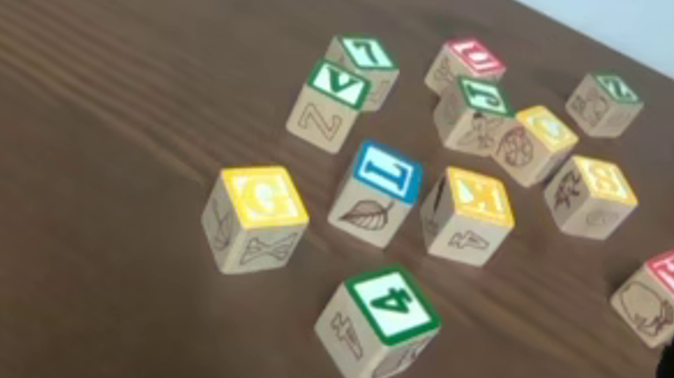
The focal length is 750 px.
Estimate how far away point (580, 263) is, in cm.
38.1
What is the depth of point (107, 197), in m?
0.31
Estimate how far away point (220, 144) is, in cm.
35.7
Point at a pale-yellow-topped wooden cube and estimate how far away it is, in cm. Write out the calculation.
Pixel: (589, 192)
Endpoints: (559, 227), (618, 168)
Size in pixels = sqrt((618 - 559)^2 + (227 - 168)^2) = 83 px
True size: about 4.5 cm
Depth = focal length * true size / size in pixels = 750 * 4.5 / 83 = 40.7 cm
